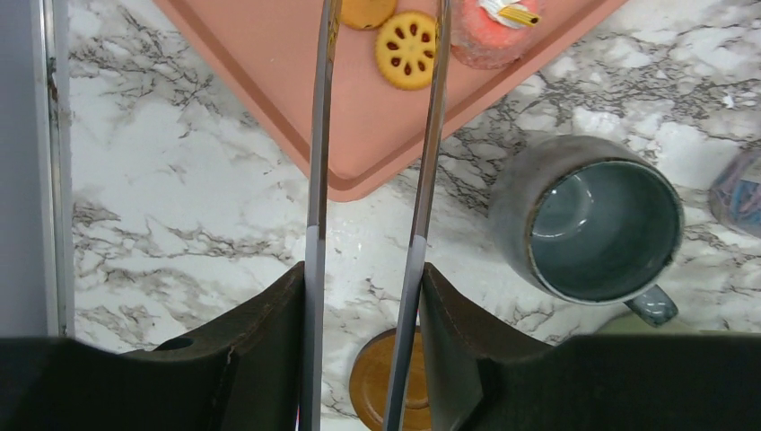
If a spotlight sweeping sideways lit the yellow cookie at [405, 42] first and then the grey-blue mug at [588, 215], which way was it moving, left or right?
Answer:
right
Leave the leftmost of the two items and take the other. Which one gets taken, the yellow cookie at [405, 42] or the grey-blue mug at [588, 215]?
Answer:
the grey-blue mug
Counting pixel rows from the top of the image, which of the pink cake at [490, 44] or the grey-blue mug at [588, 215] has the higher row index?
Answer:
the grey-blue mug
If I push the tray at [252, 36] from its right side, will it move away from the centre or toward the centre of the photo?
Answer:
away from the centre
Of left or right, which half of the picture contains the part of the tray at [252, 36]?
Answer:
left
